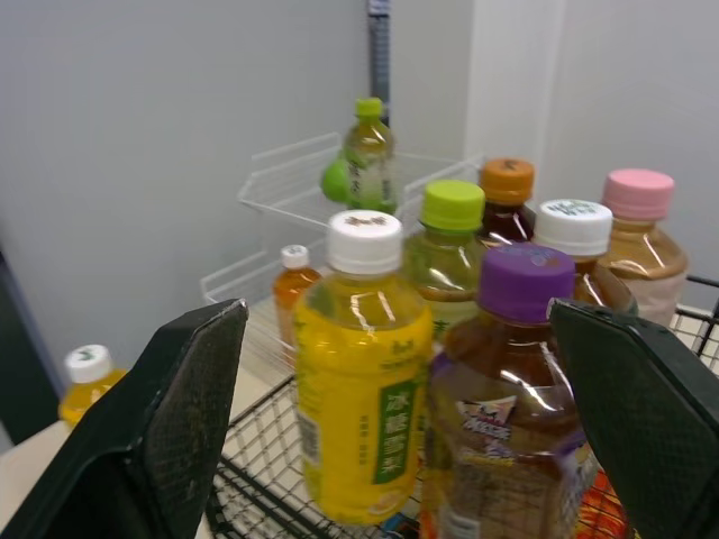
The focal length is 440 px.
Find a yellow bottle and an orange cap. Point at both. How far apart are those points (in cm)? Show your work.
Yellow bottle: at (363, 322), depth ≈ 17.2 cm
Orange cap: at (506, 179), depth ≈ 24.7 cm
Offset across the image ≈ 10.8 cm
Depth offset = 24.7 - 17.2 = 7.5 cm
Distance = sqrt(offset across the image^2 + depth offset^2) = sqrt(10.8^2 + 7.5^2) = 13.1 cm
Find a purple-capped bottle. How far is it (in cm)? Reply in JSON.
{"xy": [506, 444], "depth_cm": 15.1}
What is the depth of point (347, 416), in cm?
18.2
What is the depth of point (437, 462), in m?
0.184
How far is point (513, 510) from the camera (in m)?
0.161
